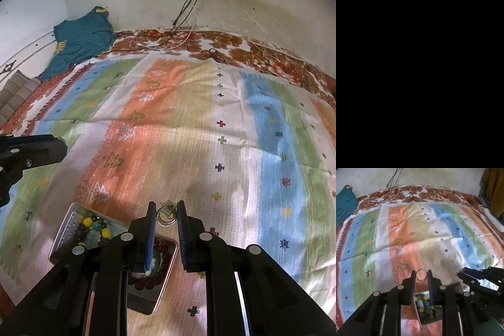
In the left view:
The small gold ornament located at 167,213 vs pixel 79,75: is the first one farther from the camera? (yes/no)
no
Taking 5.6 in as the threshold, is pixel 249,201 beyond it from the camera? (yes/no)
yes
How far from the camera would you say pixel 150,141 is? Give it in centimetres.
Depth: 30.3 cm.
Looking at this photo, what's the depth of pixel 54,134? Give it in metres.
Close to 0.322 m.
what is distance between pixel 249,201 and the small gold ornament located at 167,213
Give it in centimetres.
About 17.2 cm apart.
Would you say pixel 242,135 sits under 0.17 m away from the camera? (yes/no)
no
